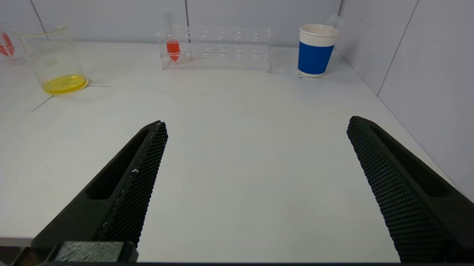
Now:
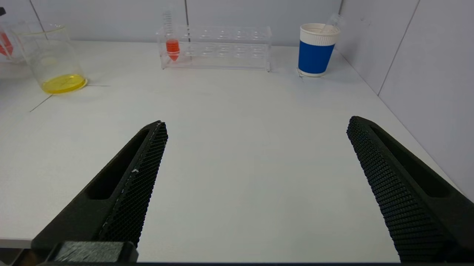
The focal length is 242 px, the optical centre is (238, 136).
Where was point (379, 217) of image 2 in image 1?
[379, 217]
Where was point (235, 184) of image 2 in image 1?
[235, 184]
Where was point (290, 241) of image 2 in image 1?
[290, 239]
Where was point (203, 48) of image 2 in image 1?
[203, 48]
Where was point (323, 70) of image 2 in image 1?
[323, 71]
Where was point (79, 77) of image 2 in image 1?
[80, 78]
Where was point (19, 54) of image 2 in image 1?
[21, 55]
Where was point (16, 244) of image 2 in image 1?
[18, 242]
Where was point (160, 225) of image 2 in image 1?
[161, 224]
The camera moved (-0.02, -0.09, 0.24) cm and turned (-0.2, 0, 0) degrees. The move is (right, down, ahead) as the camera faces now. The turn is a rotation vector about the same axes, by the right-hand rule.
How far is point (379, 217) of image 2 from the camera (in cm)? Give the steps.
In image 1: (379, 217)
Lens distortion: small
Corrected for the turn = (379, 217) rotated by (0.2, 0, 0) degrees = (379, 216)
Shift in y = 216 - 217 = -1 px, too small to triangulate
Estimated depth ≈ 24.6 cm
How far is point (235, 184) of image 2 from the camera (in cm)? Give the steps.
In image 1: (235, 184)
Lens distortion: small
Corrected for the turn = (235, 184) rotated by (0.2, 0, 0) degrees = (235, 183)
Shift in y = 183 - 184 = -1 px, too small to triangulate
Estimated depth ≈ 27.6 cm
